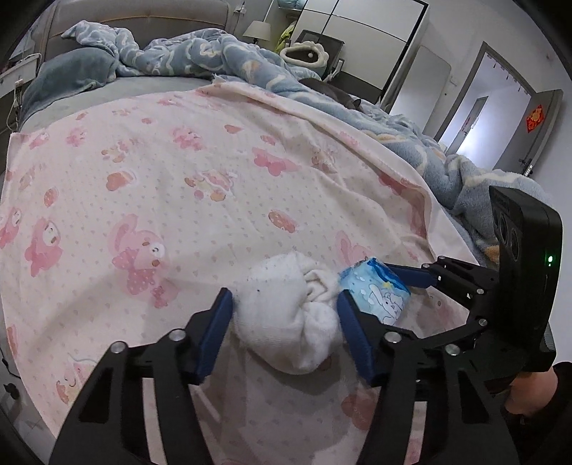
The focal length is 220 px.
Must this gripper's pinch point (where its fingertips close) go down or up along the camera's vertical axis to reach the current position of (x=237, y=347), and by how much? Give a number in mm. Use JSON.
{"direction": "down", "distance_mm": 29}

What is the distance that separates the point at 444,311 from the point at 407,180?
0.17 metres

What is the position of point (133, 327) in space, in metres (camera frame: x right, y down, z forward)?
(-0.088, 0.053, 0.099)

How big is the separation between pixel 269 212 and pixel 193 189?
76 millimetres

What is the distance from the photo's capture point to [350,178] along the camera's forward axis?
27.0cm

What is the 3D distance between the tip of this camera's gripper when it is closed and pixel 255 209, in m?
0.10

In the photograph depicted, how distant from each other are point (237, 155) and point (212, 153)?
31 mm

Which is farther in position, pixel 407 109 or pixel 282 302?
pixel 407 109

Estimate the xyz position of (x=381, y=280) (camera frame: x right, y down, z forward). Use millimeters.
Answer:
(80, 36, 167)

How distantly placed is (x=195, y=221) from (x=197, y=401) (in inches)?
5.15

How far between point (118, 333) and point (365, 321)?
133 mm

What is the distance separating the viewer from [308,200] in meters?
0.24

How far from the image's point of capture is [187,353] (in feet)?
0.22

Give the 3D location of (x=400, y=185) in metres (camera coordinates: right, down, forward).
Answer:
(0.151, -0.067, 0.252)

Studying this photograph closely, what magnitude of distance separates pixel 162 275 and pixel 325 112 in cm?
34.8

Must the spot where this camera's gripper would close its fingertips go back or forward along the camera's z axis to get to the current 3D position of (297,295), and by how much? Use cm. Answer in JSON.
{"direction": "back", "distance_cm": 2.6}

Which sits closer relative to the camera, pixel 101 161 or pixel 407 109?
pixel 101 161

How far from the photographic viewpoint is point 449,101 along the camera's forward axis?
4.789ft

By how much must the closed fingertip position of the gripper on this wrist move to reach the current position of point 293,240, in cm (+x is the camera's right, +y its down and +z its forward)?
(0.8, -3.2, 5.8)

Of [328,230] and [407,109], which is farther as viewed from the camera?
[407,109]

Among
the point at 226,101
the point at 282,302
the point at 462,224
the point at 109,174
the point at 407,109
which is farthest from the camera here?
the point at 407,109

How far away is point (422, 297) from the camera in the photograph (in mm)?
189

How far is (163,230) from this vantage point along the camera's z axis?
150 millimetres

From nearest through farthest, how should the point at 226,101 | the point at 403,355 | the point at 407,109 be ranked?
the point at 403,355
the point at 226,101
the point at 407,109

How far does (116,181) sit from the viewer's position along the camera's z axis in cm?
16.4

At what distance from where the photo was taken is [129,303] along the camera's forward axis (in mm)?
106

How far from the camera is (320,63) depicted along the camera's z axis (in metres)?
1.35
